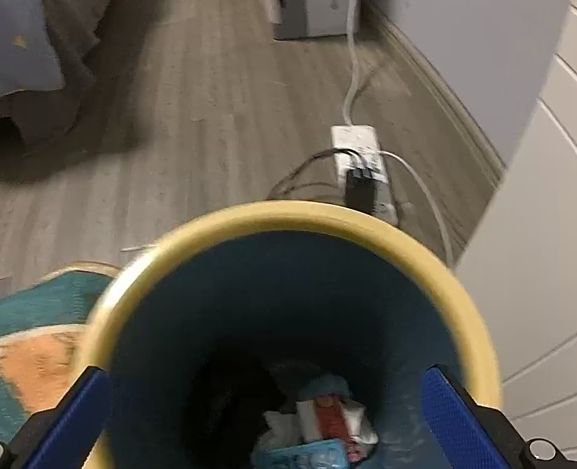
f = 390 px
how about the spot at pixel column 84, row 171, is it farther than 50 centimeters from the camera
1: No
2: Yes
2
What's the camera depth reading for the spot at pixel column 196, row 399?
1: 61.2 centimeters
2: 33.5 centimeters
2
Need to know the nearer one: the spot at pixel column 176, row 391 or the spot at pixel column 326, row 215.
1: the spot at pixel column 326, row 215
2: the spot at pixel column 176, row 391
1
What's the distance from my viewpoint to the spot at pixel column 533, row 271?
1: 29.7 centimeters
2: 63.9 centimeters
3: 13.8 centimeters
1
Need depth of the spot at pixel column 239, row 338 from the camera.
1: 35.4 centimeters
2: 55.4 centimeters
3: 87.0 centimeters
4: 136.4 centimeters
1
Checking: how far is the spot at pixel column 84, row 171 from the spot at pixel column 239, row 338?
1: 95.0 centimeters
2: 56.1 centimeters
2
